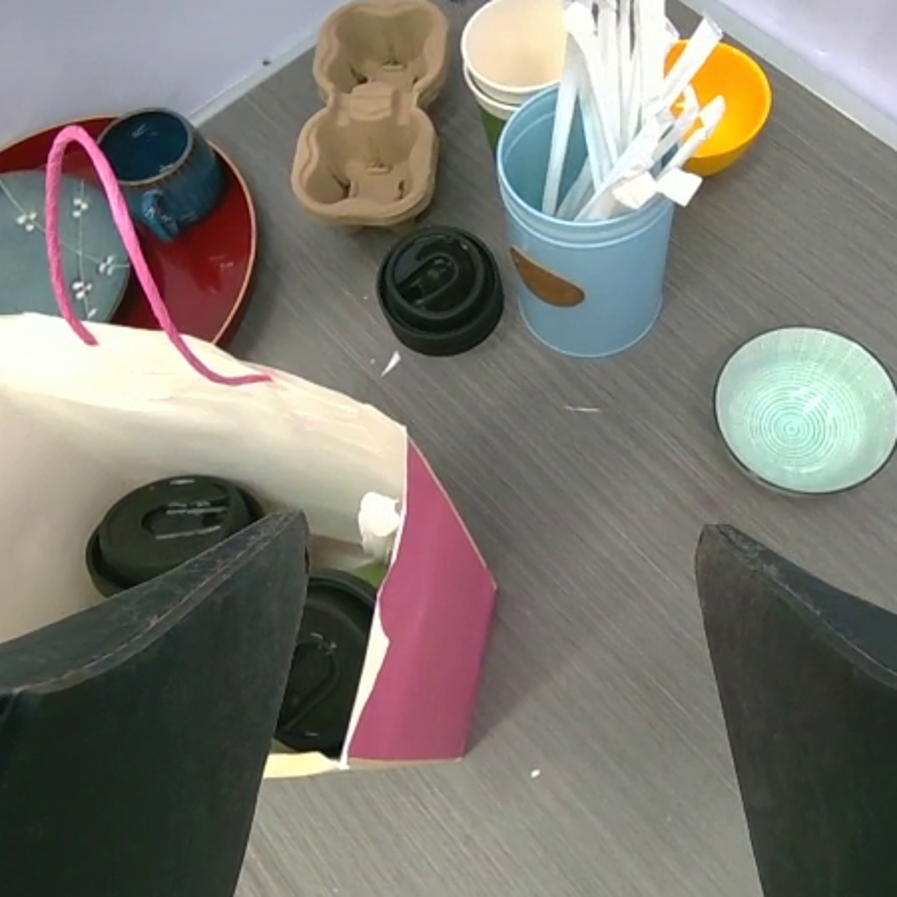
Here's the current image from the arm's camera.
Q1. Give the lateral move that would center the gripper on the black lid located at (x=441, y=298). In mm, please.
A1. left by 49

Q2. To center the gripper on the pale green bowl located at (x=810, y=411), go left or right?
A2. right

Q3. The pale green bowl — depth in mm? Just the number.
A3. 508

Q4. How far forward until the jaws are level with the black lid located at (x=441, y=298) in mm? Just the number.
A4. 347

